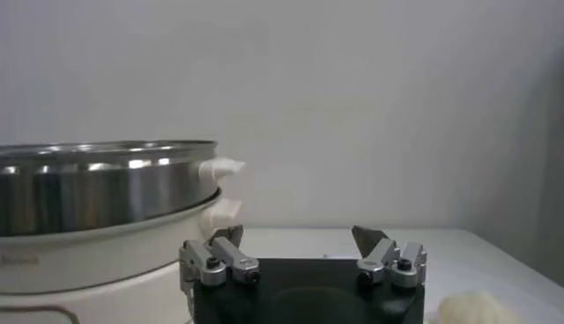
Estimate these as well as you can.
[INFO] direct distance point (314, 173)–the steamed baozi @ (476, 308) (inches): 16.3
[INFO] point (382, 127) z distance from camera (inches): 25.6
[INFO] distance camera to point (16, 91) (inches): 24.0
